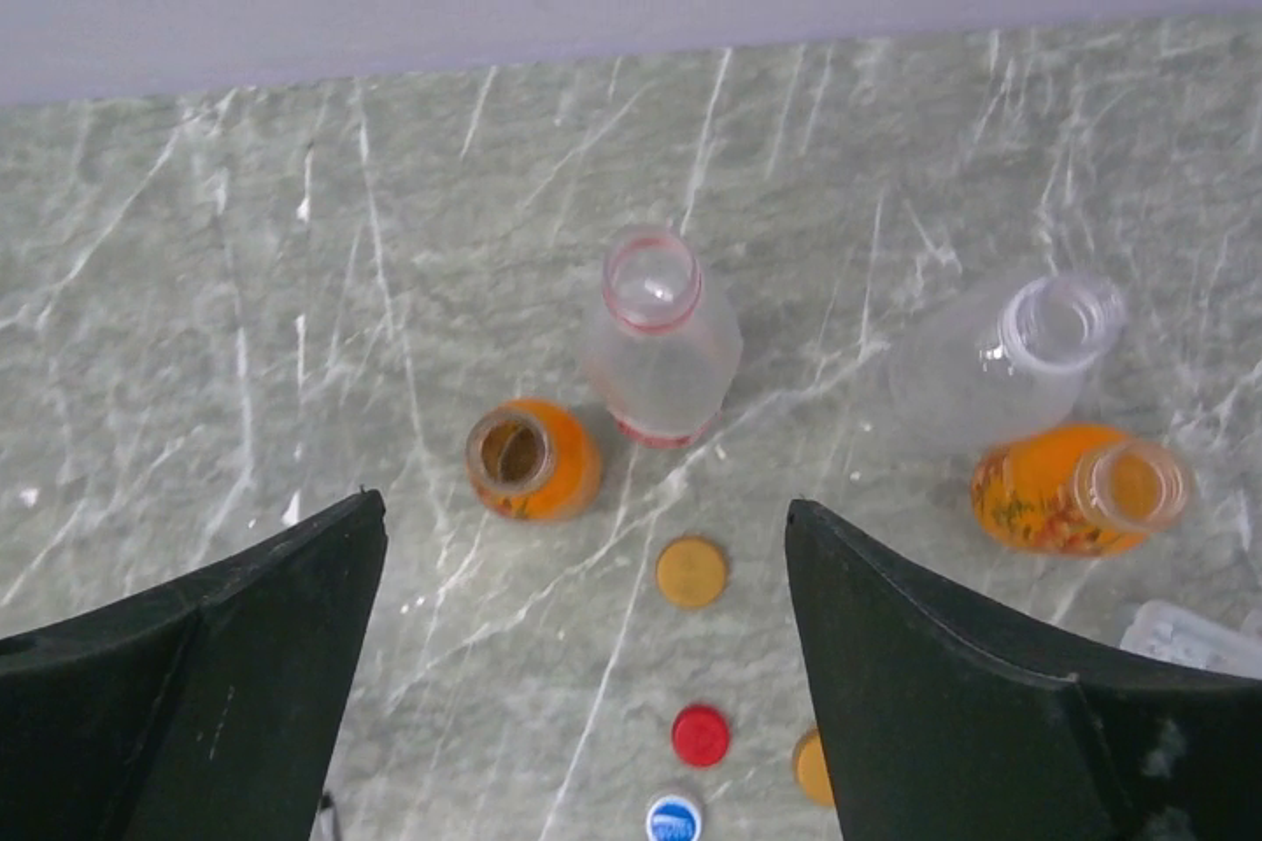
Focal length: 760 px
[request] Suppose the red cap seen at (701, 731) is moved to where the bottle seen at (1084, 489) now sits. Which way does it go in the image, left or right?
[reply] right
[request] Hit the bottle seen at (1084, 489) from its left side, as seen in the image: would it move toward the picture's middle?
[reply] no
